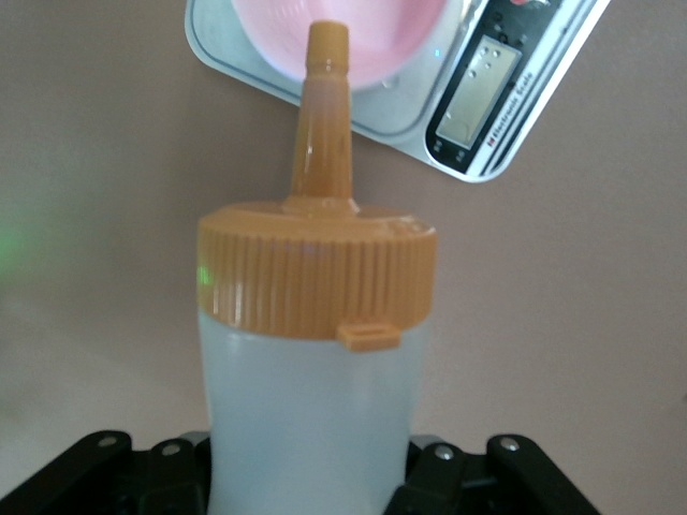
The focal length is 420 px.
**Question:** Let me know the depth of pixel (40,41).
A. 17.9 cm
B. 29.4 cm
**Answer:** B.

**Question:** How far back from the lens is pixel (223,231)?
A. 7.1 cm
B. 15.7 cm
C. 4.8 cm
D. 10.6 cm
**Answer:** A.

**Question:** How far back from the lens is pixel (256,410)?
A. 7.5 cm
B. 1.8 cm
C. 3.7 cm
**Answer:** A.

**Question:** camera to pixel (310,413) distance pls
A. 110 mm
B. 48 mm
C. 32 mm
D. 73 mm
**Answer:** D.

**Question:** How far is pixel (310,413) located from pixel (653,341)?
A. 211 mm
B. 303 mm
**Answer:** B.

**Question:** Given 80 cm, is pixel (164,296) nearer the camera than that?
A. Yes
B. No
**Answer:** A.

